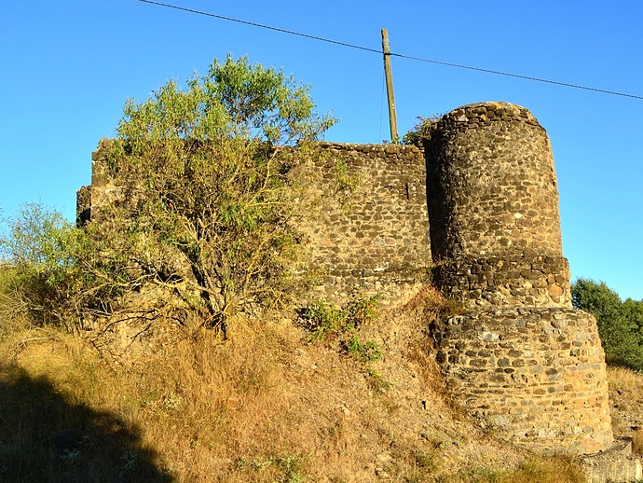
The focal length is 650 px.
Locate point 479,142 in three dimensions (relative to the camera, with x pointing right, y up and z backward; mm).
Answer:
(3247, 2040, -13299)

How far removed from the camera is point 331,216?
13.8 meters

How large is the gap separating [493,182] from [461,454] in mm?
5398

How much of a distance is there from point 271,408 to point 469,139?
22.3 ft

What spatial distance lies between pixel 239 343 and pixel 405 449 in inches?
132

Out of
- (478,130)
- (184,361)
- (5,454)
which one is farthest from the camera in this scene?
(478,130)

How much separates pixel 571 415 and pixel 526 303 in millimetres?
2201

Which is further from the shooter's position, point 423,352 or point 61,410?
point 423,352

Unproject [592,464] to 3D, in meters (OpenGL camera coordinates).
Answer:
(4.72, -3.89, -11.24)

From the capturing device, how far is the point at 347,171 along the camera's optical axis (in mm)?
13840

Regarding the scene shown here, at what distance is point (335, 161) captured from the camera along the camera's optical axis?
45.3ft

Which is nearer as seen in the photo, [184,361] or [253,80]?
[184,361]

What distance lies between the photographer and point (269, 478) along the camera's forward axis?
8.94m

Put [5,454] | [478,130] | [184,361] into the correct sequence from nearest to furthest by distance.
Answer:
1. [5,454]
2. [184,361]
3. [478,130]

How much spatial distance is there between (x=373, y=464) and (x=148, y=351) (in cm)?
442

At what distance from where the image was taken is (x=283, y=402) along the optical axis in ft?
35.4

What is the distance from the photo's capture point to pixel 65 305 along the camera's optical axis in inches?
475

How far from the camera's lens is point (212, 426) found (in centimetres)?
993

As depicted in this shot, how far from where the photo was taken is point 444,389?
1226cm

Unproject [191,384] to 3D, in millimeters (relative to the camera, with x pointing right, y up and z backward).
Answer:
(-2124, -2337, -10578)

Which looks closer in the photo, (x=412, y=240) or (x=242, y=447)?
(x=242, y=447)

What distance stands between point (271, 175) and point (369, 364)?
13.6 ft

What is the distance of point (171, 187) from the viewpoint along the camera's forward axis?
11.9 m
